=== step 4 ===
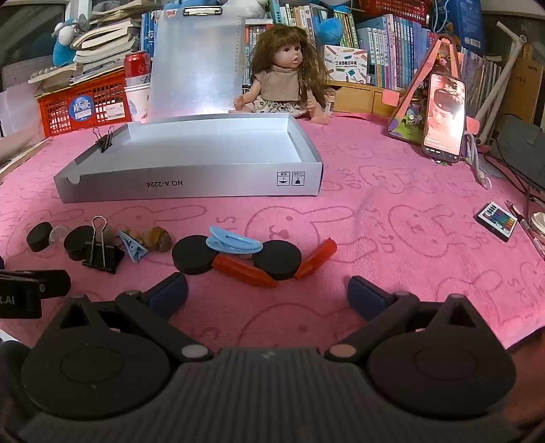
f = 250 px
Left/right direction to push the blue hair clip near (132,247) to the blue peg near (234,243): right.
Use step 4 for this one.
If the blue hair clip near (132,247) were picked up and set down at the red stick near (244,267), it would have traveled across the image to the right.
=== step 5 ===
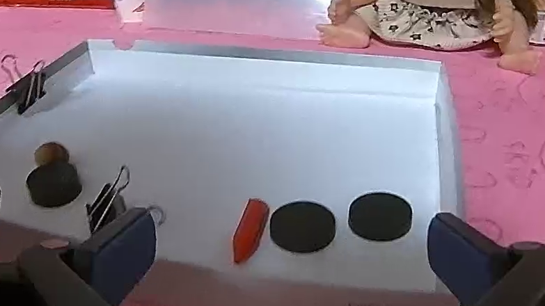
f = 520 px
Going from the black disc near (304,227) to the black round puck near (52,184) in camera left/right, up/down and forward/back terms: 14.5cm left, 1.5cm up and 2.1cm forward.
